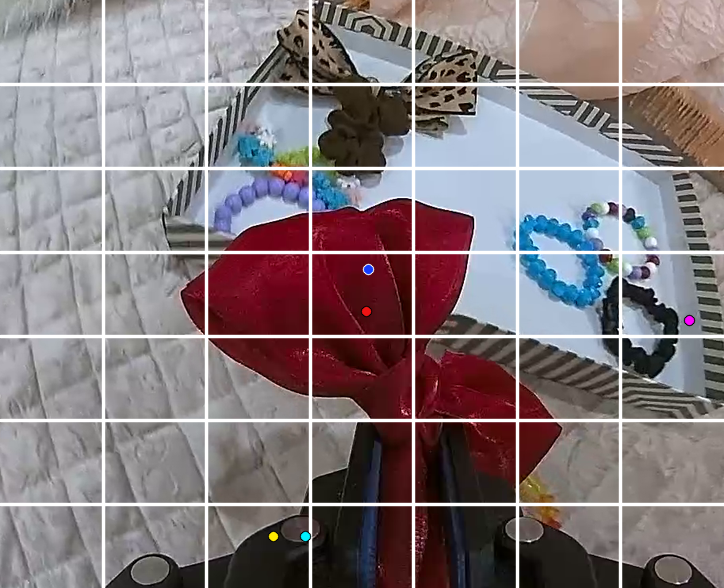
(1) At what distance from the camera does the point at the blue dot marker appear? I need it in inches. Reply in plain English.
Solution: The depth at the point at the blue dot marker is 4.3in.
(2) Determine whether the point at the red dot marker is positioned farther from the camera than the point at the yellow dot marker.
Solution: Yes
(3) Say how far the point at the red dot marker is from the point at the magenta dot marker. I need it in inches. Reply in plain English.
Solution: As the crow flies, the point at the red dot marker to the point at the magenta dot marker is 11.4in.
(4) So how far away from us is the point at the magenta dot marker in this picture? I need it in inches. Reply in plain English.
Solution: The image puts the point at the magenta dot marker at a depth of 11.3in.
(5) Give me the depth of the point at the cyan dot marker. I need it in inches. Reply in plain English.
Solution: The range from the camera to the point at the cyan dot marker is 2.9in.
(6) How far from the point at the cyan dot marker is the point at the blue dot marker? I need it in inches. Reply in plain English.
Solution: In the real scene, the point at the blue dot marker and the point at the cyan dot marker are separated by 2.3in, point to point.
